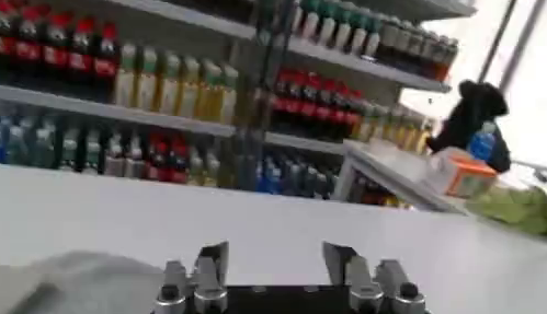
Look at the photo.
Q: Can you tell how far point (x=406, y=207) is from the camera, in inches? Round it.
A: 72 in
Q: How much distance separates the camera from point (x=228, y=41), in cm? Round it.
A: 161 cm
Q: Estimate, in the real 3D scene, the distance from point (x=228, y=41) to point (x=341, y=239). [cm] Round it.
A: 128 cm
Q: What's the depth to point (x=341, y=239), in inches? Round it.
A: 21 in
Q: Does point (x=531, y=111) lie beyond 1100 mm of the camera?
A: yes
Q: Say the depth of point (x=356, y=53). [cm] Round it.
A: 151 cm
